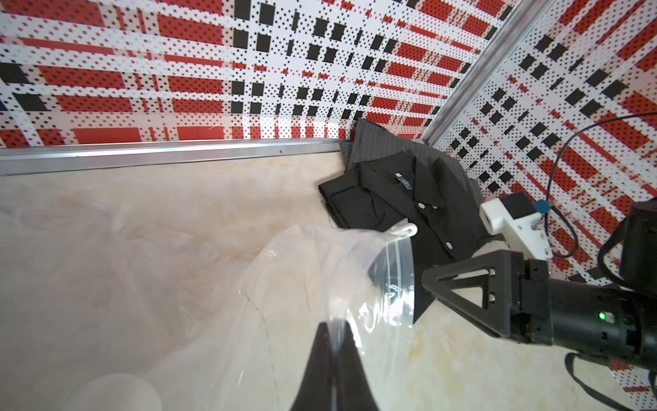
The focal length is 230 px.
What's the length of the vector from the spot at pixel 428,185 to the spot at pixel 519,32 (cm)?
34.1 centimeters

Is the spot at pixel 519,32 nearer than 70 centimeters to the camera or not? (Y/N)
Y

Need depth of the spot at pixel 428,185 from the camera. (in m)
0.444 meters

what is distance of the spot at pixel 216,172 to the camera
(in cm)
33.4 centimeters

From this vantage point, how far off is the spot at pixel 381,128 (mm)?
516 millimeters

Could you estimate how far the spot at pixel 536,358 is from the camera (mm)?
342 millimeters

